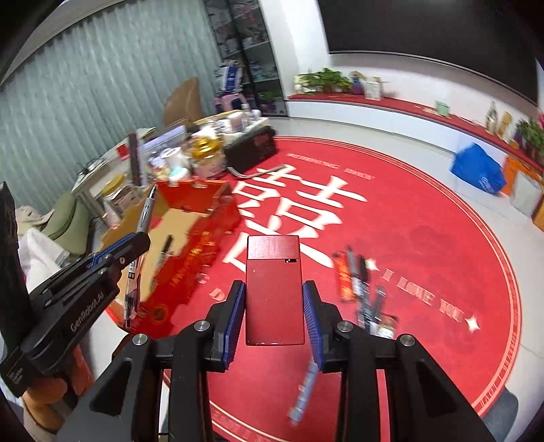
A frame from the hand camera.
Query: Let me know whether the surface at column 93, row 240 is farther from the camera than 31 inches. Yes or no?
Result: yes
Query: I'd like to know the distance between the surface at column 237, row 239 and the surface at column 347, row 272. Answer in inches.
Result: 8 inches
Query: Guess how far the surface at column 337, row 284 is from the lens. Answer in inches.
Result: 11 inches
